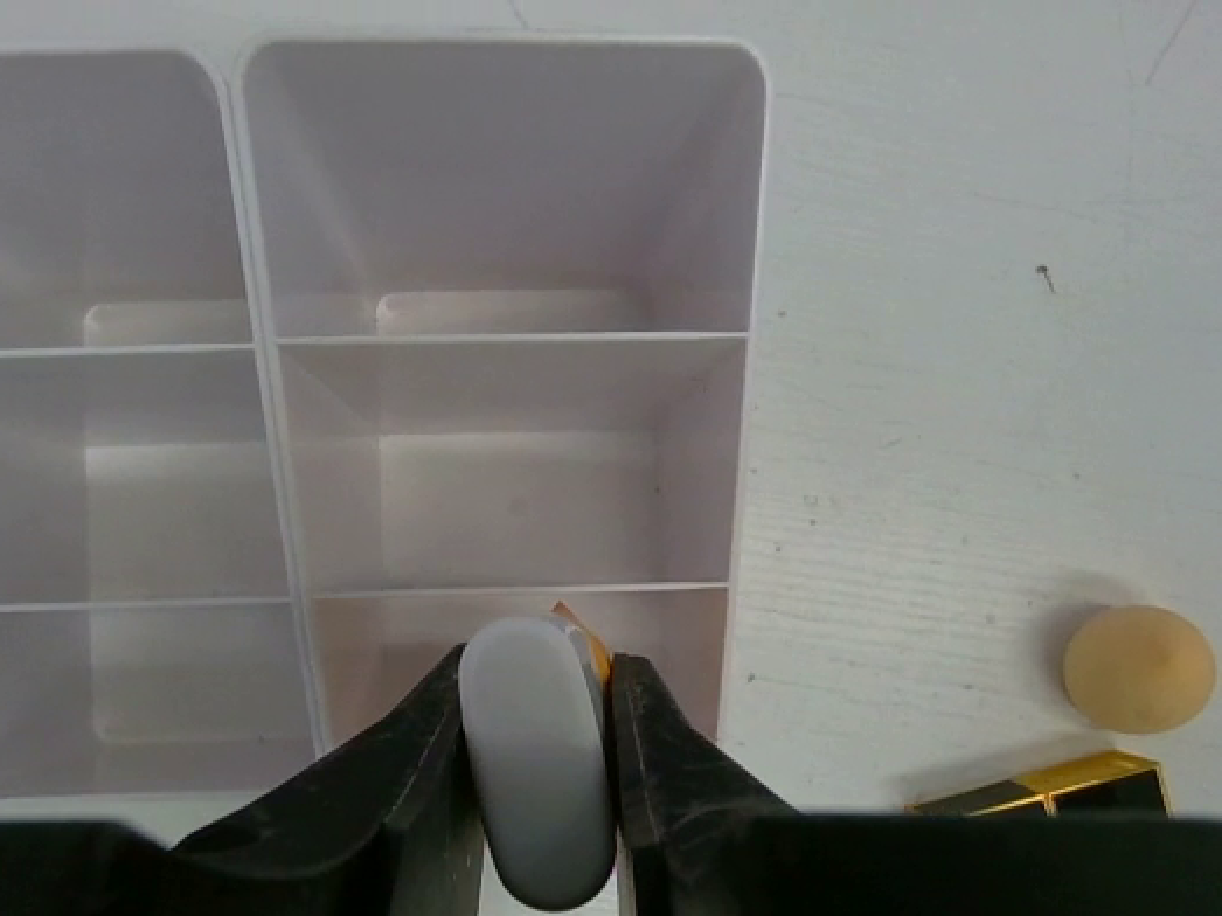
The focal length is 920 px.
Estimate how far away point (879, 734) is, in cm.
29.8
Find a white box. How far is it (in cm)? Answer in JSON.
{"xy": [744, 281], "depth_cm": 18.3}
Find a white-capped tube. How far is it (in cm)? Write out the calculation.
Location: (538, 783)
Edge pixels: (522, 618), (554, 909)
Size in the image = √((554 − 522)² + (909 − 618)²) = 293 px
Physical size ≈ 3.5 cm
Distance from the camera = focal length × physical size ÷ size in the image = 920 × 3.5 ÷ 293 = 11.0 cm
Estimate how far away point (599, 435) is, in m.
0.29
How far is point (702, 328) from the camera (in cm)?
21.8
